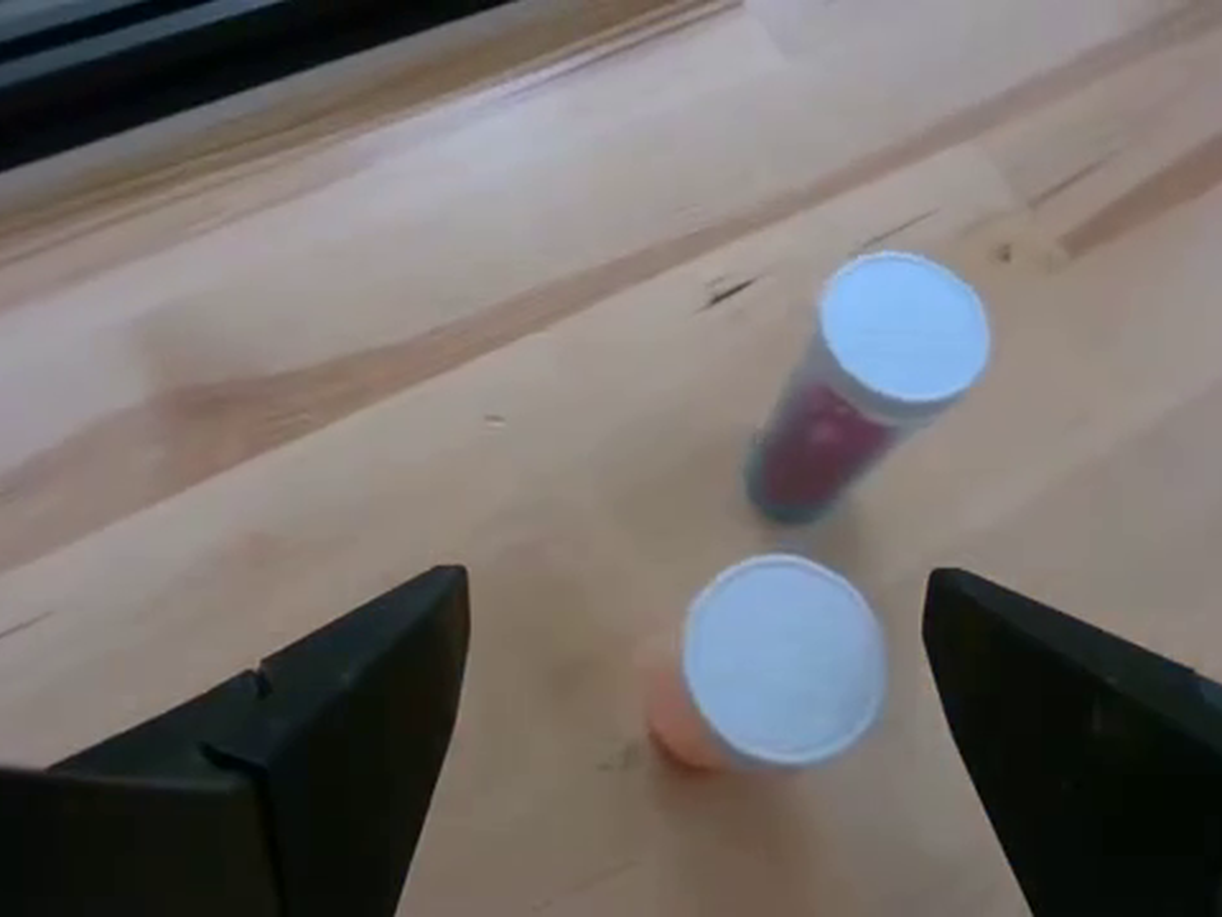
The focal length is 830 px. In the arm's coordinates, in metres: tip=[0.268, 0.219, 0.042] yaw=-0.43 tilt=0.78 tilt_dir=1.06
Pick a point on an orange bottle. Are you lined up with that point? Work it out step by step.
Orange bottle: pixel (767, 668)
Going straight down, the gripper lands at: (715, 608)
Gap right in the image ~ 0.005 m
Gap up in the image ~ -0.009 m
Image right, in the arm's axes = (cos(yaw), sin(yaw)) = (cos(-0.43), sin(-0.43)) = (0.909, -0.417)
Image up, in the arm's axes = (-sin(yaw), cos(yaw)) = (0.417, 0.909)
Move = gap right * image right + gap up * image up = 0.005 * (0.909, -0.417) + (-0.009) * (0.417, 0.909) = (0.001, -0.010) m
Goal = tip + move = (0.268, 0.219) + (0.001, -0.010) = (0.269, 0.209) m
Length of the move = sqrt(0.001**2 + (-0.010)**2) = 0.010 m
Lined up (within 0.02 m)? 0.010 < 0.02, so yes
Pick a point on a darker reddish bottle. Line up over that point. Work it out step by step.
Darker reddish bottle: pixel (864, 383)
Going straight down, the gripper lands at: (715, 608)
Gap right in the image ~ 0.022 m
Gap up in the image ~ 0.033 m
Image right, in the arm's axes = (cos(yaw), sin(yaw)) = (cos(-0.43), sin(-0.43)) = (0.909, -0.417)
Image up, in the arm's axes = (-sin(yaw), cos(yaw)) = (0.417, 0.909)
Move = gap right * image right + gap up * image up = 0.022 * (0.909, -0.417) + 0.033 * (0.417, 0.909) = (0.034, 0.021) m
Goal = tip + move = (0.268, 0.219) + (0.034, 0.021) = (0.302, 0.240) m
Length of the move = sqrt(0.034**2 + 0.021**2) = 0.040 m
Lined up before the move (within 0.02 m)? 0.040 >= 0.02, so no
